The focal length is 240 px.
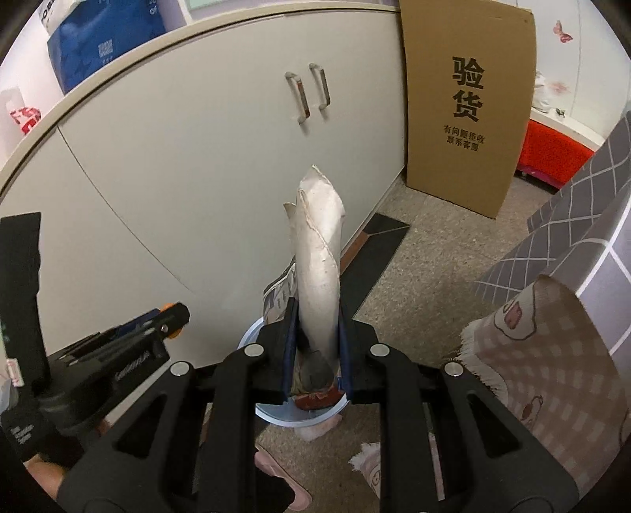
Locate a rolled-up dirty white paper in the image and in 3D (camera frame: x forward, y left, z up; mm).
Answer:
(320, 253), at (103, -2, -4)

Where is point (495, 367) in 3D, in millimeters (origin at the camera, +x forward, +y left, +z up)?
(159, -167, -115)

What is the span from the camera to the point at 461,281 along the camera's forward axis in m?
0.70

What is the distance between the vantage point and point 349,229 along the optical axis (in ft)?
2.54

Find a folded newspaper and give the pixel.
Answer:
(281, 294)

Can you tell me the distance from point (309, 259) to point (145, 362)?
0.10 metres

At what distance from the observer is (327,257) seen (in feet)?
0.34

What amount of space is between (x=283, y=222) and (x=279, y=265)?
0.349 ft

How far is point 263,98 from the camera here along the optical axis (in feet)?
1.12

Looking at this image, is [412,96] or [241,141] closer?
[241,141]

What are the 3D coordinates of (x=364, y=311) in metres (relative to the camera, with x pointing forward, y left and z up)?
(0.720, -0.150, -0.209)

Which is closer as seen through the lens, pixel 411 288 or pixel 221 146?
pixel 221 146

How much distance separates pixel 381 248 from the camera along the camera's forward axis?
33.69 inches

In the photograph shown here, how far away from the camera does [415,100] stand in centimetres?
70.5

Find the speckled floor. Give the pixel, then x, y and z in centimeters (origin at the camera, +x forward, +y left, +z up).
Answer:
[414, 284], at (73.9, -31.9, -13.2)

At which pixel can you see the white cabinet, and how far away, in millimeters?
(178, 178), 288 millimeters

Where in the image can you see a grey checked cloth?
(584,205)

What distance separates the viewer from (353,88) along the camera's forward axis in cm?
50.7

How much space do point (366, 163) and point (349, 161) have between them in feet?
0.35

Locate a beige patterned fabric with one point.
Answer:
[552, 355]

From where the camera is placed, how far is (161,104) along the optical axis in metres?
0.22

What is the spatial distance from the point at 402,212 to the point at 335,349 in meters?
0.92
